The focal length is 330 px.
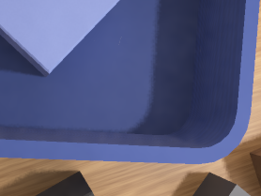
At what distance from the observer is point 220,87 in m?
0.17

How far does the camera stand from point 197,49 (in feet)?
0.64

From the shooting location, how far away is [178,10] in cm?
19.4

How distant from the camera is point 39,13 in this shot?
0.447 ft

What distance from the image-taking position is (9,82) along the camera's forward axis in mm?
168

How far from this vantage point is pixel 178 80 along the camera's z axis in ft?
0.64
